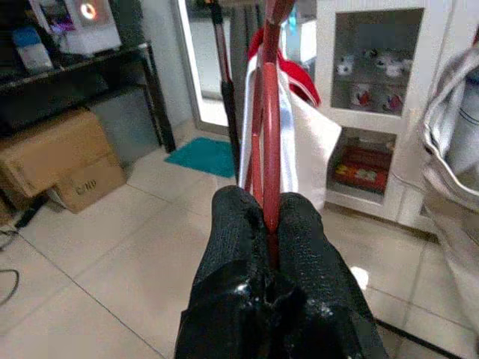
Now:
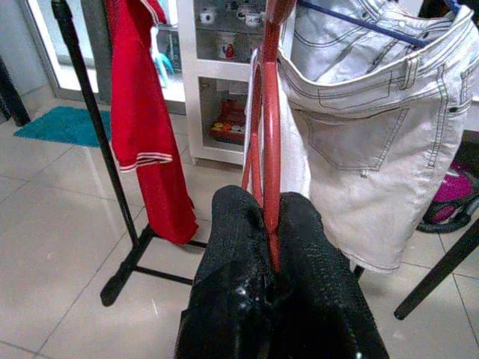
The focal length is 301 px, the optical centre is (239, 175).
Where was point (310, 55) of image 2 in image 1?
[472, 136]
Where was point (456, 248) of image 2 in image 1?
out of view
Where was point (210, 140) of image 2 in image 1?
[332, 183]
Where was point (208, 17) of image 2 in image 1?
[346, 69]
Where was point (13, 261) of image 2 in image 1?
[155, 272]
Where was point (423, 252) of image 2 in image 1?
out of view
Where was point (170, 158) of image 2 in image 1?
hidden
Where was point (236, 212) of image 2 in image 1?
on the gripper
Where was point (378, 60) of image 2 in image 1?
out of view
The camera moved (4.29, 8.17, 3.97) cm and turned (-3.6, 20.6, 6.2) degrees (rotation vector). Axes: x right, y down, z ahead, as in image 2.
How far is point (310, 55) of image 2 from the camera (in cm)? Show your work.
Match in image 1: (472, 136)
Lens distortion: small
Corrected for the turn = (472, 136) rotated by (3.6, -20.6, -6.2) degrees = (328, 109)
Shift in y = 109 - 55 = 54 px
Pixels from centre = 109 - 175 = -66 px
Depth = (focal length · move down - pixels from centre · move ahead) / shift = (301 · 8.17 - (-66) · 3.97) / 54 = (2459.17 - (-262.02)) / 54 = 2721.19 / 54 = 50.4 cm
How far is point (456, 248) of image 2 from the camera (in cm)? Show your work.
Match in image 1: out of view, so can't triangulate
Depth by eye ≈ 59.6 cm
